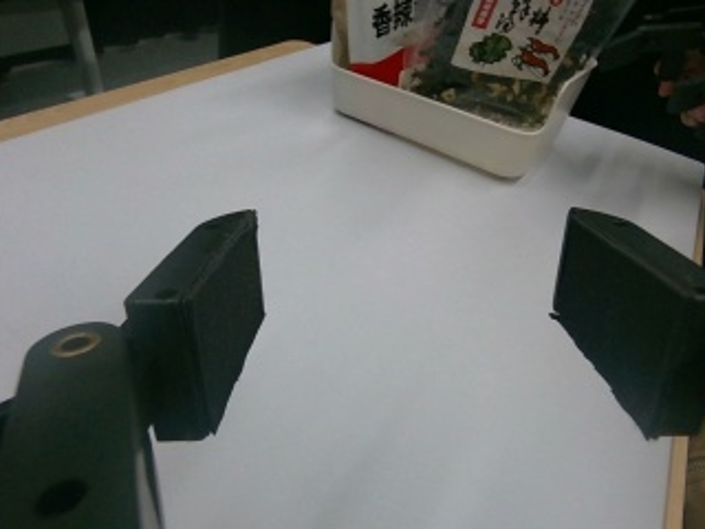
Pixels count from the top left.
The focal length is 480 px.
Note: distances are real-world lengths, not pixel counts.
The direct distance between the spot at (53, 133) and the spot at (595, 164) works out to 51 cm.
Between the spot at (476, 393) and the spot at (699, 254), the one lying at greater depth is the spot at (699, 254).
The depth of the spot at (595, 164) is 49 cm.
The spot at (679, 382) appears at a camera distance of 7 cm.
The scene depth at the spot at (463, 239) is 36 cm.
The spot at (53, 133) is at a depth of 41 cm.
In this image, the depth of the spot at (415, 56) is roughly 44 cm.
